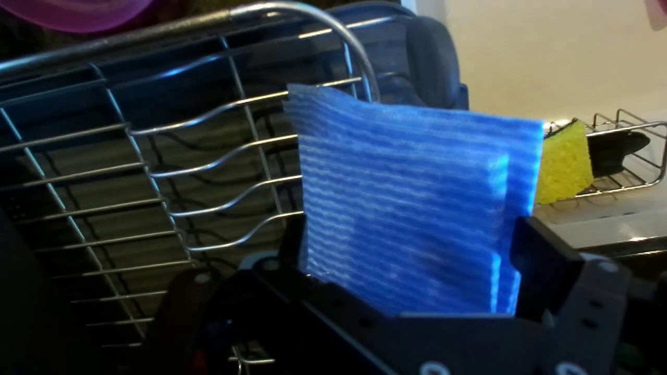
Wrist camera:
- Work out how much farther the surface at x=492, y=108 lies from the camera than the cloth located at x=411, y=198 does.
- ~0.321 m.
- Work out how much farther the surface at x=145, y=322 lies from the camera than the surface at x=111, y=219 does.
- ~0.050 m.
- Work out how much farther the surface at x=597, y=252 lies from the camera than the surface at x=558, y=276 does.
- ~0.237 m.
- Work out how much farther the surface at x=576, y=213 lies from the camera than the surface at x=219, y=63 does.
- ~0.144 m.
